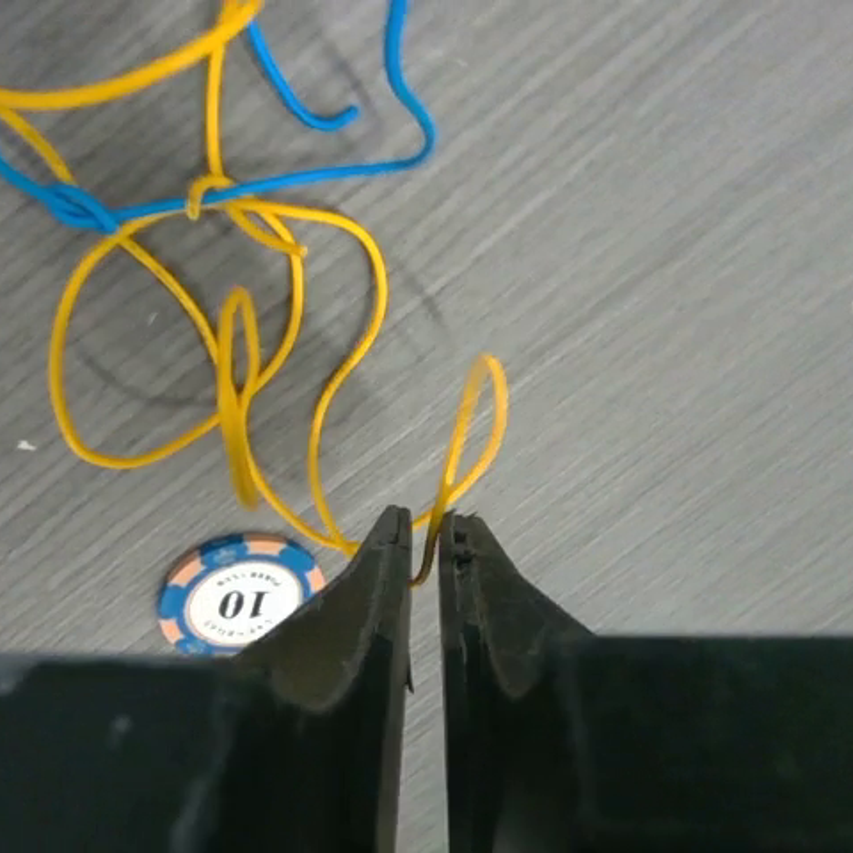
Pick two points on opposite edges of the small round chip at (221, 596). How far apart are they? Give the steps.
Actual size ≈ 3.9 cm
Edges: (164, 633), (301, 546)
Size in the image = sqrt((301 - 164)^2 + (633 - 546)^2) = 162 px
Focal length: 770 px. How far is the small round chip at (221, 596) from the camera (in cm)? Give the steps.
Distance = focal length * actual size / size in the image = 770 * 3.9 / 162 = 18.5 cm
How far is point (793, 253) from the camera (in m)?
0.195
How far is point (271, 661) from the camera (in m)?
0.074
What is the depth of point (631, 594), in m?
0.249
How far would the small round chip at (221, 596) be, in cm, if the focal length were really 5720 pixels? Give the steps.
Distance = focal length * actual size / size in the image = 5720 * 3.9 / 162 = 137.7 cm
